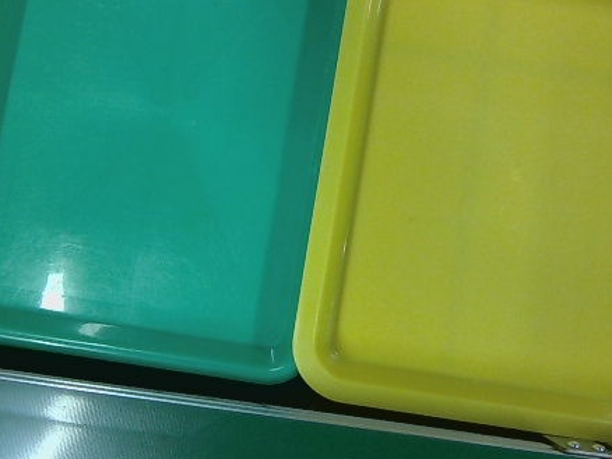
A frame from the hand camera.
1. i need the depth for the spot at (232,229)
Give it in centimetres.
Approximately 44.1 centimetres.
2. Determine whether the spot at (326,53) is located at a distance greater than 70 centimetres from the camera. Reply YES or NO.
NO
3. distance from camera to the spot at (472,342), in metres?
Roughly 0.428 metres from the viewpoint.
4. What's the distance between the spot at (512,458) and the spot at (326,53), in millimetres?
My estimate is 285 millimetres.
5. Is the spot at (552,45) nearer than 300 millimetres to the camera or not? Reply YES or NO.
NO
